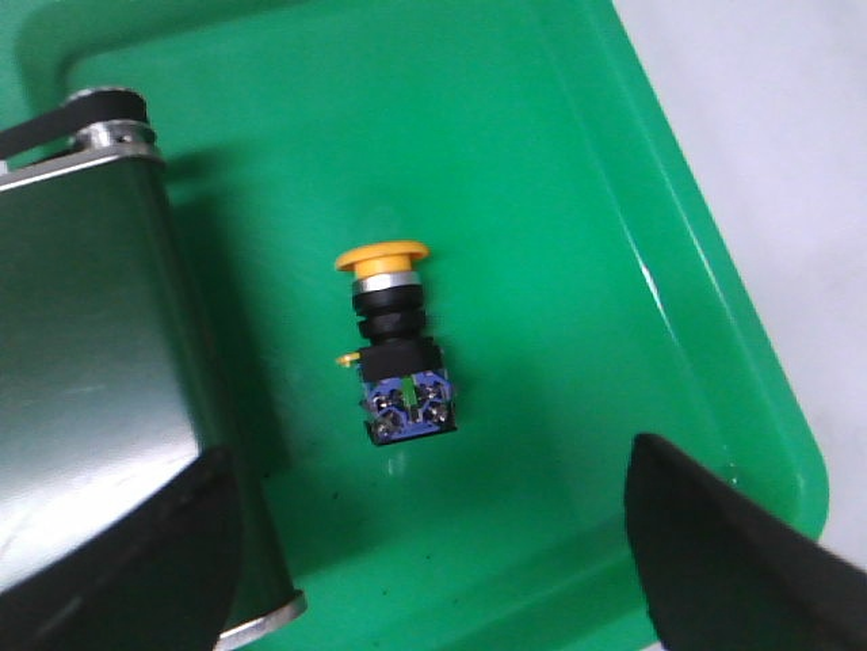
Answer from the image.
Please estimate how far the green tray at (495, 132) lies ahead of the gripper tips along its pointing axis. (Unit: centimetres) Leave out the unit.
22.5

Work out how much the end effector should move sideways and vertically to point at the green tray. (Unit: centimetres)
2.6 to the right, 3.9 up

